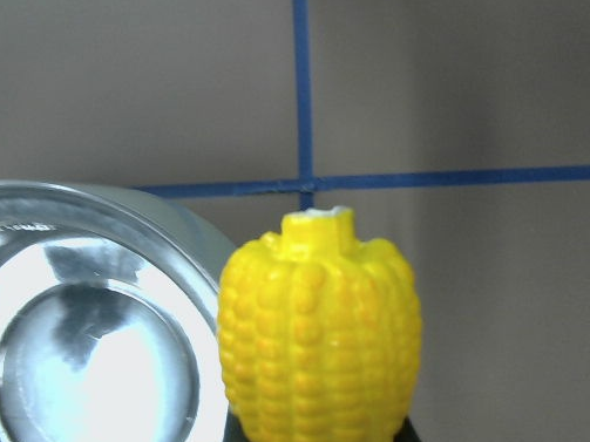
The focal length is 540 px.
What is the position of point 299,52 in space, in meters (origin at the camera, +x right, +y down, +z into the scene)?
(0.003, -0.115, 0.375)

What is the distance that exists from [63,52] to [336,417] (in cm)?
34.9

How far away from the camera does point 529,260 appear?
37.0 centimetres

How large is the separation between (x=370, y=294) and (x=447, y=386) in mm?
282

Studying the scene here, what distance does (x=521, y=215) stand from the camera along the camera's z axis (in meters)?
0.37

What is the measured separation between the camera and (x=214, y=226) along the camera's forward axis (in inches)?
13.63

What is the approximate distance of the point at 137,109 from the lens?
37.6cm

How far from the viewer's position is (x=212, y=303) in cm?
24.3

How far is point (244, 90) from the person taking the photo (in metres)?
0.38

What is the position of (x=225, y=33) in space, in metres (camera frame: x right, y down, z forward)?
(-0.048, -0.129, 0.376)

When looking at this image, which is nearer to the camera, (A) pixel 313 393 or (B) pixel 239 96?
(A) pixel 313 393

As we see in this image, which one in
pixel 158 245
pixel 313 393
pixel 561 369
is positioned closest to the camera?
pixel 313 393

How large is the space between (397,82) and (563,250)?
0.16 m

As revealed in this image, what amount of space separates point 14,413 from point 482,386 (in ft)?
0.99

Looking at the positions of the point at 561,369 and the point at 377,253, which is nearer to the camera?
the point at 377,253

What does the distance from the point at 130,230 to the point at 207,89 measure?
0.535 ft

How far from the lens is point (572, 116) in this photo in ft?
1.22

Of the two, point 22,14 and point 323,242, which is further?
point 22,14

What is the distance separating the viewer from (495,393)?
369mm

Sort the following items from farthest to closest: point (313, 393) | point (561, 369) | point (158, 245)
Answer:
point (561, 369)
point (158, 245)
point (313, 393)

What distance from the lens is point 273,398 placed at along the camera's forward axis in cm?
12.1

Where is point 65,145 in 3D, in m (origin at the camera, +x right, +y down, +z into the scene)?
(-0.161, -0.053, 0.377)

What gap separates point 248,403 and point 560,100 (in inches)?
13.06
